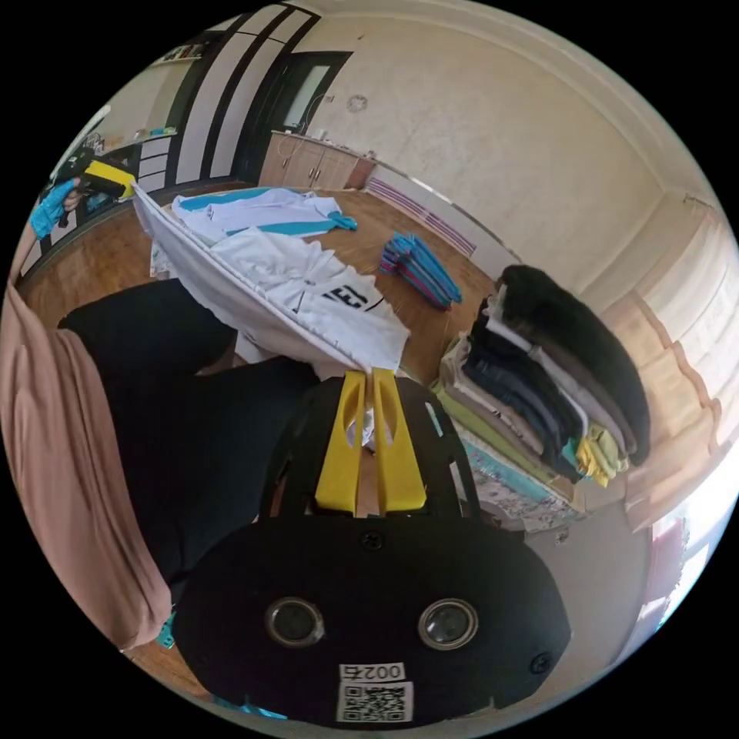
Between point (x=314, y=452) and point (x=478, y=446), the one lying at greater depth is point (x=478, y=446).
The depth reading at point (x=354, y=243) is 80.9 cm.
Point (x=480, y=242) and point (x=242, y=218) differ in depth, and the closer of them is point (x=242, y=218).
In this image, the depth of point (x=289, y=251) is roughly 55.4 cm.
